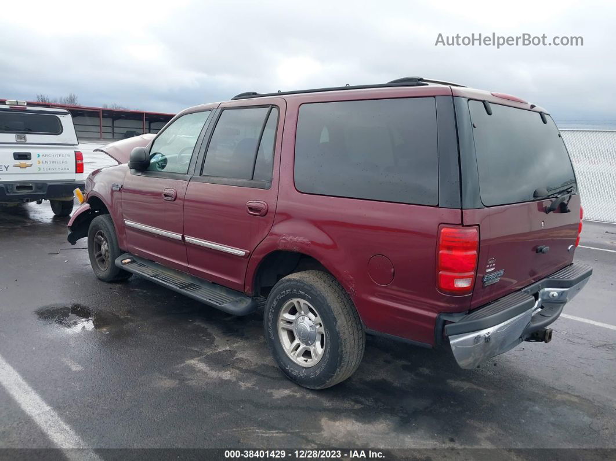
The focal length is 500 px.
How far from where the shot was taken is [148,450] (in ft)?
9.02

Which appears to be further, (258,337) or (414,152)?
(258,337)

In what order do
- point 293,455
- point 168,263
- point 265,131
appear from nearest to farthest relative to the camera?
point 293,455
point 265,131
point 168,263

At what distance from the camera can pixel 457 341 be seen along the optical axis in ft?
9.04

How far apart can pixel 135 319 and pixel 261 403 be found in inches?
76.0

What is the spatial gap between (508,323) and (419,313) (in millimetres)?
537

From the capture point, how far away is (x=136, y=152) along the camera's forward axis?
186 inches

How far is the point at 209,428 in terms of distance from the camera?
9.70ft

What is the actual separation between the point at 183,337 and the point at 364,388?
167 centimetres

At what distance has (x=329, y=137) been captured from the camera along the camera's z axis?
3.38 metres

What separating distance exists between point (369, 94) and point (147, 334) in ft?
9.05

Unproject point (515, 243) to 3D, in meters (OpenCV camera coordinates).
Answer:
(1.27, 0.08, 3.05)

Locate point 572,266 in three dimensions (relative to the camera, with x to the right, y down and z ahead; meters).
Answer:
(2.08, 0.28, 3.94)

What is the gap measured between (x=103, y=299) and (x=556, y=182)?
4.37 m

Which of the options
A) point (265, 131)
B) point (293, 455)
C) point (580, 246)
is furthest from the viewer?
point (580, 246)

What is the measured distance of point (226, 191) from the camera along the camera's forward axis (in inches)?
154

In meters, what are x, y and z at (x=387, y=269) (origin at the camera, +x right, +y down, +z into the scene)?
(0.47, 0.23, 2.95)

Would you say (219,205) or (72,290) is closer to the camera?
(219,205)

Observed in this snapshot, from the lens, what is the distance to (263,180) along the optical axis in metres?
3.72

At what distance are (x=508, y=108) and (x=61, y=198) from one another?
28.1 ft

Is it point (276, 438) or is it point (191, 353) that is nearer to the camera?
point (276, 438)

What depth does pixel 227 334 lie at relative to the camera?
14.4 feet

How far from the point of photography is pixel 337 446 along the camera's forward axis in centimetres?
283
